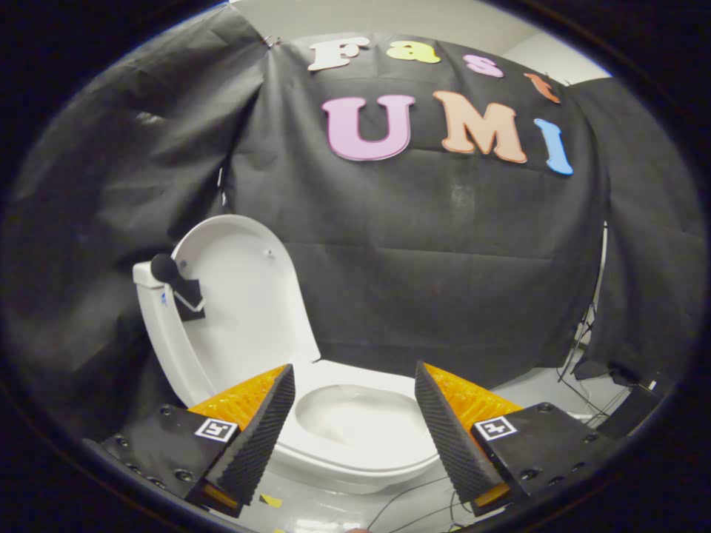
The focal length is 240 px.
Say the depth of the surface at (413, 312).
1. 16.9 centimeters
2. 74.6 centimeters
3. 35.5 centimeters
2
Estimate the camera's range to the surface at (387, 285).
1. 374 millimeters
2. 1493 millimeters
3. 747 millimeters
3
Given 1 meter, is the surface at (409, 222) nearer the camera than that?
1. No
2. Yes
2
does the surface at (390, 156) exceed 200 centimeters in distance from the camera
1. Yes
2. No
2
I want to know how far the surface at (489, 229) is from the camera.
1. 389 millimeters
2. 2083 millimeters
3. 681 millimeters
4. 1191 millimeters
3
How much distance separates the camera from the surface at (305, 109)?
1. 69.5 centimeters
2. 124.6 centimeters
1
